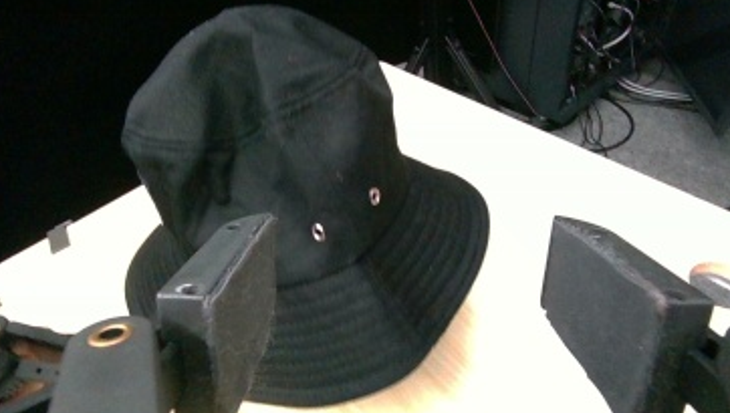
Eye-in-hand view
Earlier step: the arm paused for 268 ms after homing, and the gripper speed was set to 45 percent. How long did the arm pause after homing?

268 ms

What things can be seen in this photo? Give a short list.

bucket hat, table, gripper jaws, cables

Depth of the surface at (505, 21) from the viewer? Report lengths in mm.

About 1405 mm.

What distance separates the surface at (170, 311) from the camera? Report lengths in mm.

It's about 66 mm away.

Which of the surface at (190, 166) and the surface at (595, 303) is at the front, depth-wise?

The surface at (595, 303) sits closer.

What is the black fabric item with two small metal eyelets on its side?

a bucket hat

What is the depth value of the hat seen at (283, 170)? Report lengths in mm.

It's about 225 mm away.

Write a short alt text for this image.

Gripper over a table with a black bucket hat

